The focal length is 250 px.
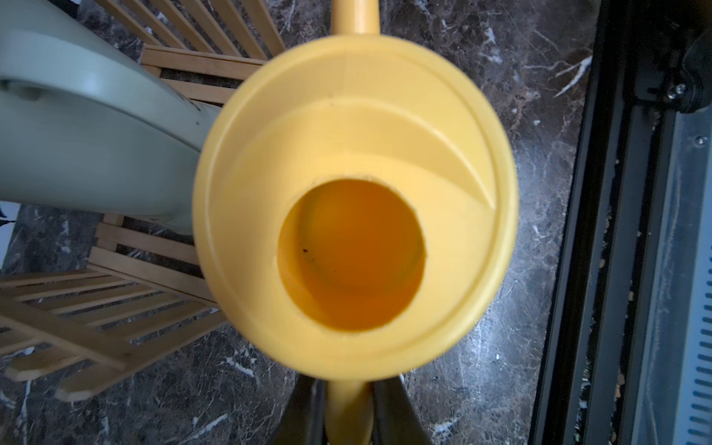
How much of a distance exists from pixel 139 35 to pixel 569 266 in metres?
0.567

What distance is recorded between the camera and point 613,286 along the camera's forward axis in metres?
0.258

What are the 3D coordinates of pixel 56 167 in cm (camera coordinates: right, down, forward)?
(-16.2, -2.5, 13.7)

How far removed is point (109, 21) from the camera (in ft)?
1.222

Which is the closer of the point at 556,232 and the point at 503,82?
the point at 556,232

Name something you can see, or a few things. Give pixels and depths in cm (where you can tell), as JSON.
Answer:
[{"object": "yellow can", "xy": [355, 215]}, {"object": "green can", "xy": [84, 126], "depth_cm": 13.8}]

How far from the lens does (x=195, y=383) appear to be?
0.998 feet

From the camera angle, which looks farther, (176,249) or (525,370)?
(176,249)

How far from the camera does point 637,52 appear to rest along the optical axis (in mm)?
272

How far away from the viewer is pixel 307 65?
0.062 meters

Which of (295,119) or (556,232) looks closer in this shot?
(295,119)

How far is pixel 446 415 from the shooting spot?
0.875ft

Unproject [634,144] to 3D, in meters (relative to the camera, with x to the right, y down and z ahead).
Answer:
(0.306, -0.071, 0.267)

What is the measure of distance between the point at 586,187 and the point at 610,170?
28 millimetres

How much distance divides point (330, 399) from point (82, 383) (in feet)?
0.573

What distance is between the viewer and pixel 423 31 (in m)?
0.308

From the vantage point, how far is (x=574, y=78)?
281mm
